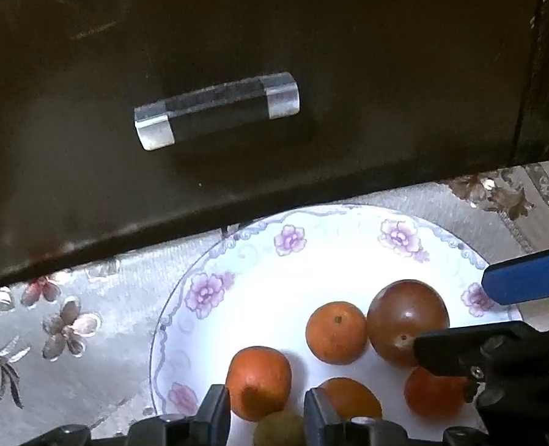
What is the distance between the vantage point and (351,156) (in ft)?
0.991

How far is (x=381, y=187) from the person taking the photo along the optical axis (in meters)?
0.325

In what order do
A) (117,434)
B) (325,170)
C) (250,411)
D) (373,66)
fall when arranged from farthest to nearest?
(325,170), (373,66), (117,434), (250,411)

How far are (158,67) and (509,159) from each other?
27.5 centimetres

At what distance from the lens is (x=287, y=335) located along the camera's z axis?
236 millimetres

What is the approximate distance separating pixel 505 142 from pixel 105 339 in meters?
0.322

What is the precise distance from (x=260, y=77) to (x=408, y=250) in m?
0.129

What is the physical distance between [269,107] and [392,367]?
15.2 centimetres

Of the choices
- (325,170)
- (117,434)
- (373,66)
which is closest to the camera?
(117,434)

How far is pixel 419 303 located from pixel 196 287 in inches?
4.58

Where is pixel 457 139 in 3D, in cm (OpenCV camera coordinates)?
(13.3, -6.4, 31.2)

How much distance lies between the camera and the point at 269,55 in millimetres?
244

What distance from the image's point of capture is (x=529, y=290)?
15.8 centimetres

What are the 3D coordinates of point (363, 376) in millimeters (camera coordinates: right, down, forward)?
(45, 75, 213)

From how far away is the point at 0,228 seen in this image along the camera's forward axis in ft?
0.867

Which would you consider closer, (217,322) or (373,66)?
(217,322)

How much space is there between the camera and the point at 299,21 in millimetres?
234

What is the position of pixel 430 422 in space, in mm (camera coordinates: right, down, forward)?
(73, 90, 187)

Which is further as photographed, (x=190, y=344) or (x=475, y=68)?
(x=475, y=68)

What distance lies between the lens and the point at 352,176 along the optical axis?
0.313m

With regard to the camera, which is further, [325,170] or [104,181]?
[325,170]

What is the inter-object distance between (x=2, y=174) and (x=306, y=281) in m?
0.196

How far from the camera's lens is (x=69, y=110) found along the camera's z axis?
23.1 centimetres
